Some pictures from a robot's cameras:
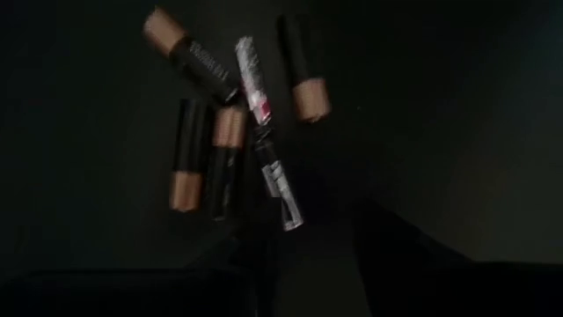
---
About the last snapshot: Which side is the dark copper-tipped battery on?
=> left
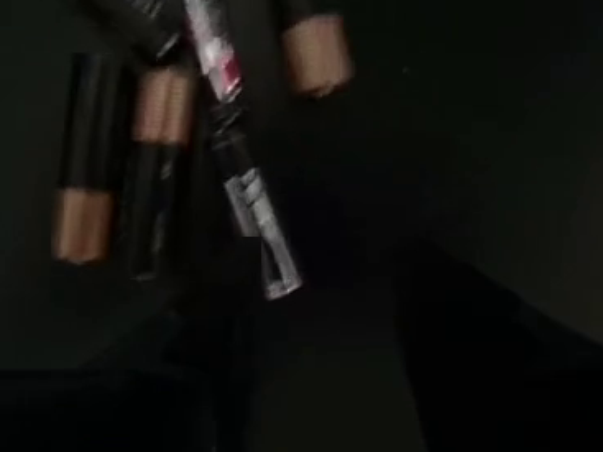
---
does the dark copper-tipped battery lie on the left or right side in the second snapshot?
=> left
